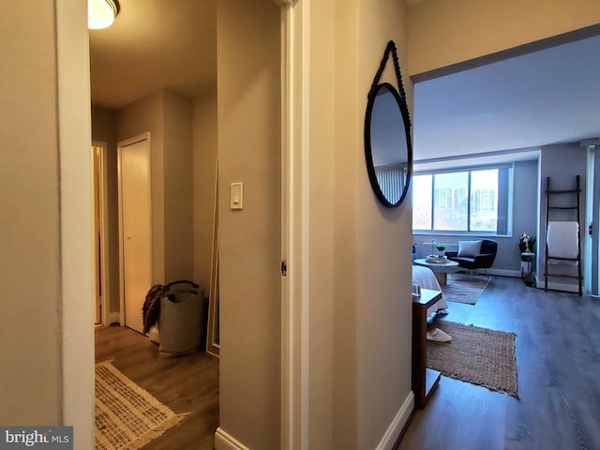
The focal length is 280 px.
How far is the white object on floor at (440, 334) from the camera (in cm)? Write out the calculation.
Opposite edges: (426, 334), (452, 338)
Physical size: about 26.6 cm
Size in the image = sqrt((452 - 426)^2 + (338 - 334)^2) = 26 px
Distance = focal length * physical size / size in the image = 280 * 26.6 / 26 = 286.5 cm
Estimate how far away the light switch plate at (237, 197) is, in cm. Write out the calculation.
Opposite edges: (236, 182), (236, 210)
Physical size: about 13.9 cm
Size in the image = 210 - 182 = 28 px
Distance = focal length * physical size / size in the image = 280 * 13.9 / 28 = 139.0 cm
